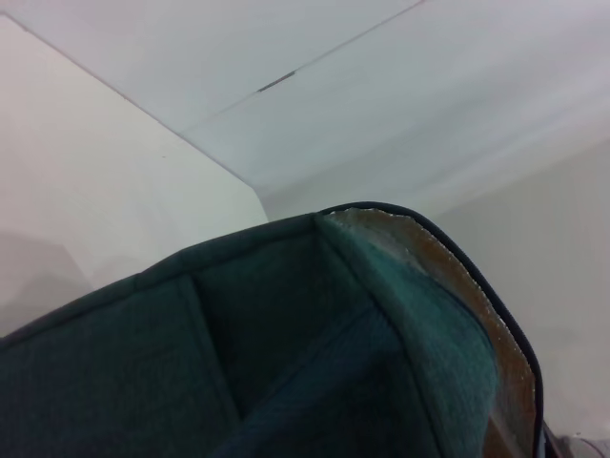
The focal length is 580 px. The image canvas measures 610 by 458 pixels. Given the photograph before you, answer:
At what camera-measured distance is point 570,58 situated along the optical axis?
34.20 inches

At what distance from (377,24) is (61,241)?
38.2 centimetres

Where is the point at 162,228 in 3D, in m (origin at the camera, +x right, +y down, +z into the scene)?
(-0.119, -0.003, 0.506)

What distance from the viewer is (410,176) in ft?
3.682

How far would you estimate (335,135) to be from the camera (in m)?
0.793

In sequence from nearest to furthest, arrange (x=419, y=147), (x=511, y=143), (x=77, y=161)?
(x=77, y=161) → (x=419, y=147) → (x=511, y=143)

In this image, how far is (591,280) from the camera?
155.1 cm

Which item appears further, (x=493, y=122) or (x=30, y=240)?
(x=493, y=122)

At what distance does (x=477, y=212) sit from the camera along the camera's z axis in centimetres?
160.7

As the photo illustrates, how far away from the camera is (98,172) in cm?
44.1

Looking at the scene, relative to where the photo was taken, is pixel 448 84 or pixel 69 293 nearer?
pixel 69 293

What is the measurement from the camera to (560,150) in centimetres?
143.7

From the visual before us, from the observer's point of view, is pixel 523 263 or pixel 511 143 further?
pixel 523 263

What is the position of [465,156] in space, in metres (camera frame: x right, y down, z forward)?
(0.326, -0.148, 1.141)

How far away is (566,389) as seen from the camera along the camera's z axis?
1553 mm

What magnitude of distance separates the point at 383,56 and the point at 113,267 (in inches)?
15.59

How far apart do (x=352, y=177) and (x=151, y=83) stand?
516 millimetres

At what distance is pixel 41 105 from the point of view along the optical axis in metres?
0.405

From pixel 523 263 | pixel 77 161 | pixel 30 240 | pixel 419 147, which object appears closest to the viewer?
pixel 30 240

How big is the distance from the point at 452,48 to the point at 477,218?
0.981 metres

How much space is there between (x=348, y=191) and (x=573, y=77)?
0.412 meters

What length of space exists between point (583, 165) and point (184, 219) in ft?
4.405

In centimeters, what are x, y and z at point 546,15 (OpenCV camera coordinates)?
(30.0, -26.2, 71.0)
